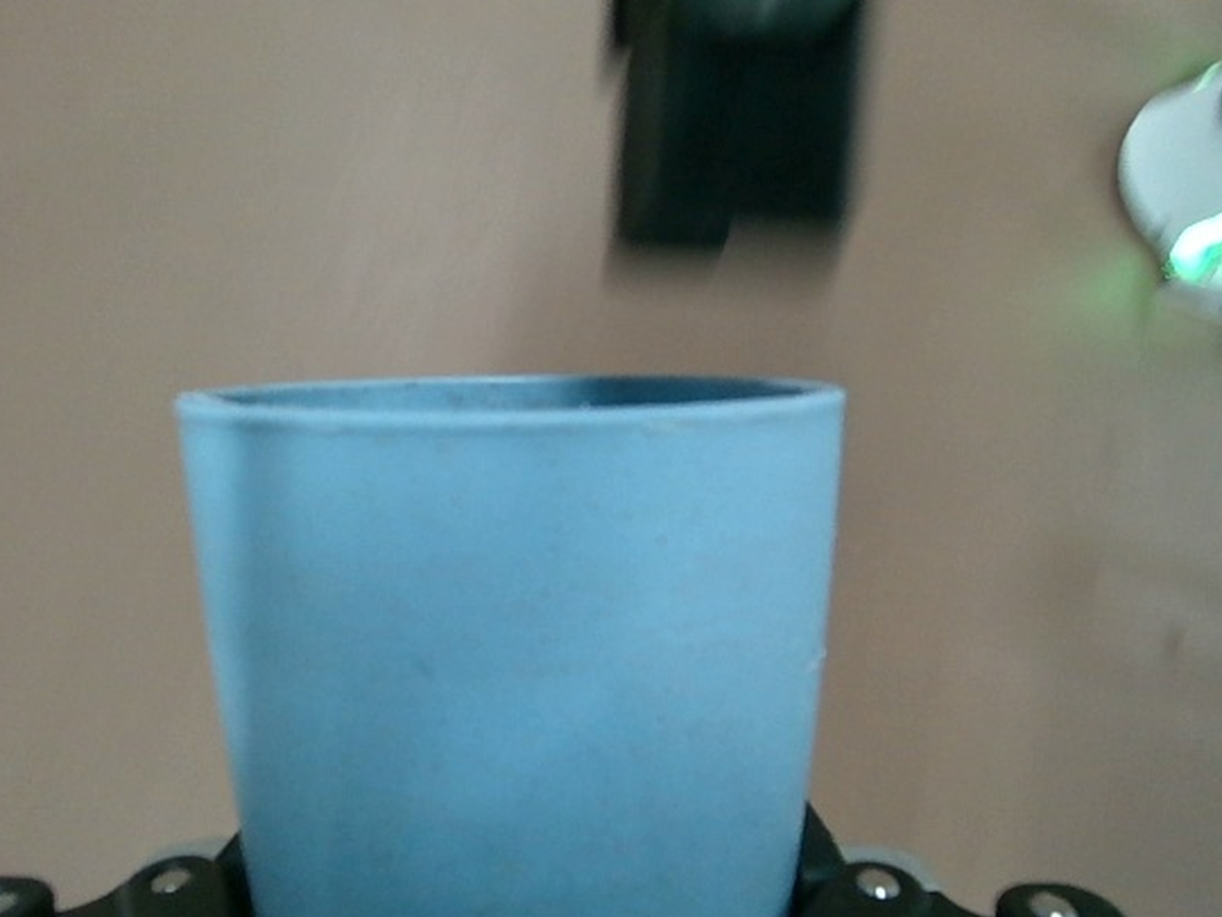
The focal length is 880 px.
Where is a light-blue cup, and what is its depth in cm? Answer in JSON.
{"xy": [517, 610], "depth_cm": 9.0}
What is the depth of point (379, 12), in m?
0.602
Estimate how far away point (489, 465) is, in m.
0.086
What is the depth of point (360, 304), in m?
0.569
